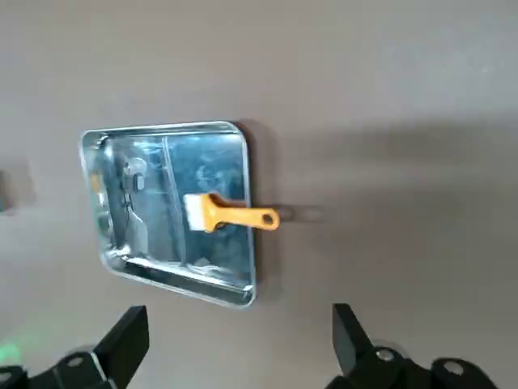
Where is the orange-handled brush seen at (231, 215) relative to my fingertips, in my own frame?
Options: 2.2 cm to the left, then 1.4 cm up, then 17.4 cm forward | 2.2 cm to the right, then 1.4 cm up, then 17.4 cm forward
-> 2.2 cm to the left, then 1.4 cm up, then 17.4 cm forward
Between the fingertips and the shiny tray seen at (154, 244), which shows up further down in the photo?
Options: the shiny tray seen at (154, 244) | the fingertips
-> the fingertips
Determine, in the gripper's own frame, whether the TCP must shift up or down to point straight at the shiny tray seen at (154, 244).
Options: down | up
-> down
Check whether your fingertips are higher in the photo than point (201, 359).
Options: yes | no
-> yes
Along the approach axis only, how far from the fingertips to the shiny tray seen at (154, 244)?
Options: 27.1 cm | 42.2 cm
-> 27.1 cm
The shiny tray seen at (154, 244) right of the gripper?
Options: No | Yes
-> No
